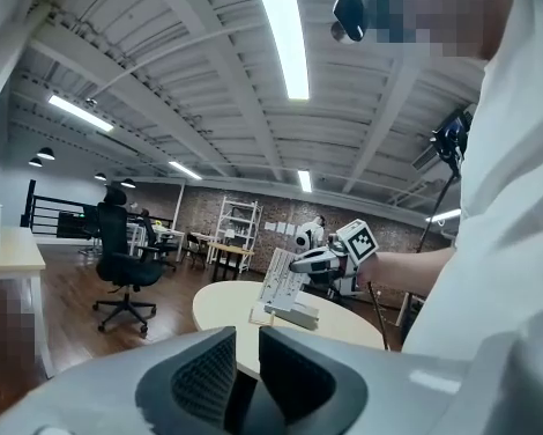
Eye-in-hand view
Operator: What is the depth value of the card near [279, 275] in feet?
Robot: about 1.2 ft
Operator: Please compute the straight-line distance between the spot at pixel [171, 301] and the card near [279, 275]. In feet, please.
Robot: about 7.0 ft
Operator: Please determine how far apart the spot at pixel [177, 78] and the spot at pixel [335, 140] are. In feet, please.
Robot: about 8.5 ft
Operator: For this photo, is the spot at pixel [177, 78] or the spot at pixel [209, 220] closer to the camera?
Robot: the spot at pixel [177, 78]
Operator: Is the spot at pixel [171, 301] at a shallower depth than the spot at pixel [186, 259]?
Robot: yes
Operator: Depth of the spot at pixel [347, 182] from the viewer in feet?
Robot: about 13.4 ft
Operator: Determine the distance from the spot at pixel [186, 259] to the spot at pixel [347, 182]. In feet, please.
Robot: about 14.8 ft
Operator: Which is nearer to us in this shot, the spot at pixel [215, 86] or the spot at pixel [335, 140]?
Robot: the spot at pixel [215, 86]
